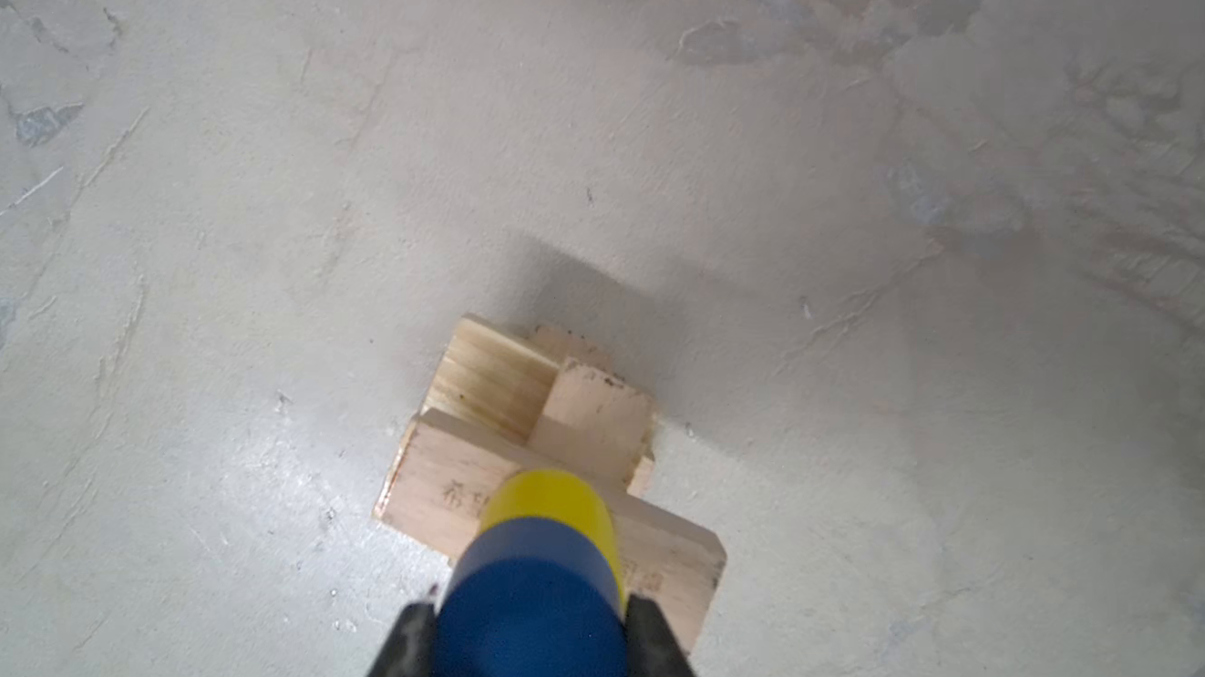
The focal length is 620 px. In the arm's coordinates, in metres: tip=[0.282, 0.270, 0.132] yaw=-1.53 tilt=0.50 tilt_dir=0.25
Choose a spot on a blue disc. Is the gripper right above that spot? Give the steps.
Blue disc: at (528, 666)
Where the gripper would land: (522, 648)
Offset right in the image ≈ 0.001 m
Offset up in the image ≈ -0.001 m
Image right, in the arm's axes = (cos(yaw), sin(yaw)) = (cos(-1.53), sin(-1.53)) = (0.041, -0.999)
Image up, in the arm's axes = (-sin(yaw), cos(yaw)) = (0.999, 0.041)
Move = offset right × image right + offset up × image up = 0.001 × (0.041, -0.999) + (-0.001) × (0.999, 0.041) = (-0.001, -0.001) m
New position = tip + move = (0.282, 0.270) + (-0.001, -0.001) = (0.281, 0.269) m
Length of the move = √((-0.001)² + (-0.001)²) = 0.001 m
Lined up (within 0.02 m)? 0.001 < 0.02, so yes
